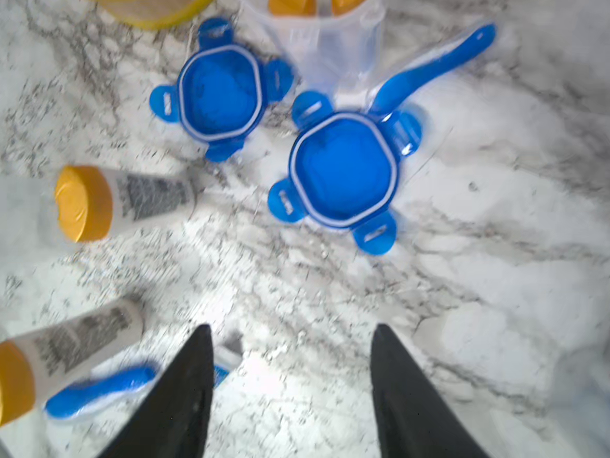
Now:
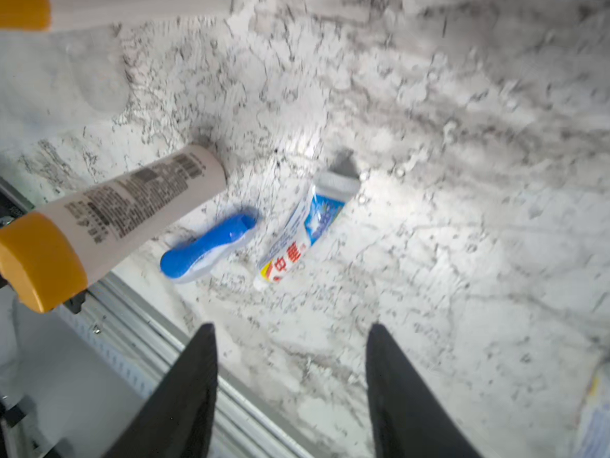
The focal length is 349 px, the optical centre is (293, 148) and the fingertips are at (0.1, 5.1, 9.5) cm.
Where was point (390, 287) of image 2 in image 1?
[245, 448]
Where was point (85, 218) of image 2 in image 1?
[46, 353]
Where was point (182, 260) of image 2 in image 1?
[75, 401]
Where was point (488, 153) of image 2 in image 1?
[319, 356]
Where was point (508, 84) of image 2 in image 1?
[333, 317]
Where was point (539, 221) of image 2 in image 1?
[340, 407]
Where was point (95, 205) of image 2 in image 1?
[53, 343]
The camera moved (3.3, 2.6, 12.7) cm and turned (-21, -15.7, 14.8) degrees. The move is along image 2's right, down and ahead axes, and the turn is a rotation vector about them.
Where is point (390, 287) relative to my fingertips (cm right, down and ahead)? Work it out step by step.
Same point in image 1: (245, 448)
Lens distortion: small, but non-square pixels can throw off triangulation
Depth ≈ 20.3 cm
Right of the camera ≈ 5.7 cm
Down from the camera ≈ 7.5 cm
From the fingertips = (right, down, depth) - fingertips = (5.7, 7.5, 20.3) - (0.1, 5.1, 9.5) = (5.6, 2.4, 10.8) cm
Would the fingertips close on that exact spot? no
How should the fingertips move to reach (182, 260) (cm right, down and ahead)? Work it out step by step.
Same point in image 1: (75, 401)
Lens distortion: small, but non-square pixels can throw off triangulation
Depth ≈ 26.2 cm
Right of the camera ≈ -8.3 cm
Down from the camera ≈ 7.8 cm
From the fingertips = (right, down, depth) - fingertips = (-8.3, 7.8, 26.2) - (0.1, 5.1, 9.5) = (-8.4, 2.7, 16.7) cm
Would the fingertips close on that exact spot? no
